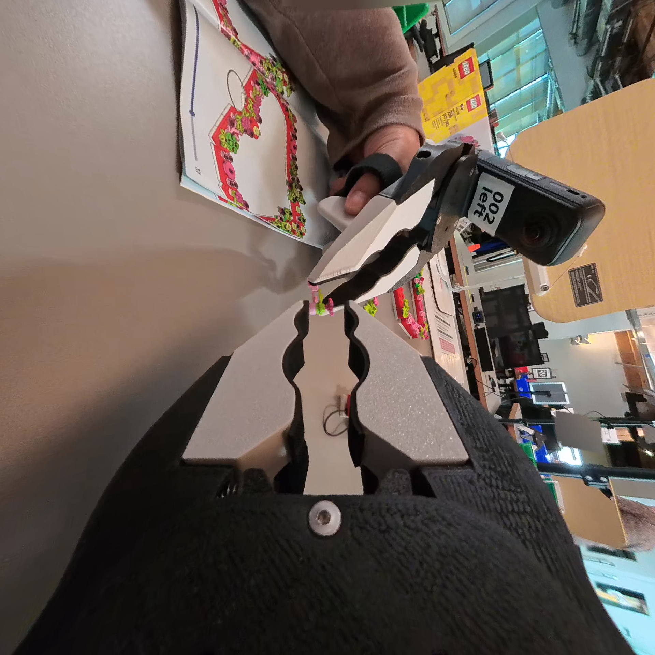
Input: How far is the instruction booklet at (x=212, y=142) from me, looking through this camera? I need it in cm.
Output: 15.6 centimetres
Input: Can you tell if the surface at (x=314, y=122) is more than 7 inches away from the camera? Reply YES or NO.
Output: YES
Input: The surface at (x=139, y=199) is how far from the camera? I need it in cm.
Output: 12.0 centimetres
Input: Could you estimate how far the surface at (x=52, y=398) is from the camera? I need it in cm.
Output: 8.8 centimetres
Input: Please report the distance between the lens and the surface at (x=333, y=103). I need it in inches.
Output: 9.0 inches
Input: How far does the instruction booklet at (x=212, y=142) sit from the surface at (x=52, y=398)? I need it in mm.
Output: 147 millimetres
